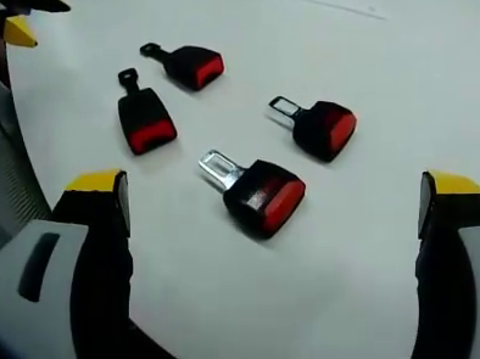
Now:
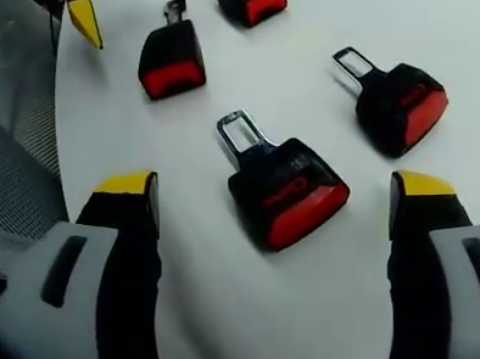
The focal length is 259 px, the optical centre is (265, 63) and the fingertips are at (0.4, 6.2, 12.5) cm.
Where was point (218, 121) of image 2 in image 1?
[198, 160]
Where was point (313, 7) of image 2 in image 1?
[244, 70]
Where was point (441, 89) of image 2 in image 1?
[350, 113]
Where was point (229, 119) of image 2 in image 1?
[207, 156]
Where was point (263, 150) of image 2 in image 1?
[238, 172]
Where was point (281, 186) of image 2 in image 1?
[261, 189]
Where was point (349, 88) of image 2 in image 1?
[284, 124]
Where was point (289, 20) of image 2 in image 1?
[228, 81]
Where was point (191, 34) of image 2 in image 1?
[156, 99]
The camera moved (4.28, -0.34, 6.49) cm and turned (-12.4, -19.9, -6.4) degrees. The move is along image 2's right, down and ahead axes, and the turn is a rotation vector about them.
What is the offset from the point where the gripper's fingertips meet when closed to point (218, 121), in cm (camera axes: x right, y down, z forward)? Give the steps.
Same point in image 1: (198, 160)
Lens distortion: too large to triangulate
Depth by eye ≈ 16.2 cm
Right of the camera = (x - centre x) × depth / focal length = (218 - 265) × 16.2 / 259 = -2.9 cm
Down from the camera = (y - centre y) × depth / focal length = (121 - 63) × 16.2 / 259 = 3.6 cm
From the fingertips = (right, down, depth) - fingertips = (-2.9, 3.6, 16.2) - (0.4, 6.2, 12.5) = (-3.3, -2.6, 3.7) cm
Between the fingers? no
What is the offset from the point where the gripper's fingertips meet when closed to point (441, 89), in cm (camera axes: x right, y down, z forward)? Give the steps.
Same point in image 1: (350, 113)
Lens distortion: too large to triangulate
Depth by eye ≈ 13.3 cm
Right of the camera ≈ 10.9 cm
Down from the camera ≈ 1.6 cm
From the fingertips = (right, down, depth) - fingertips = (10.9, 1.6, 13.3) - (0.4, 6.2, 12.5) = (10.5, -4.6, 0.8) cm
Between the fingers? no
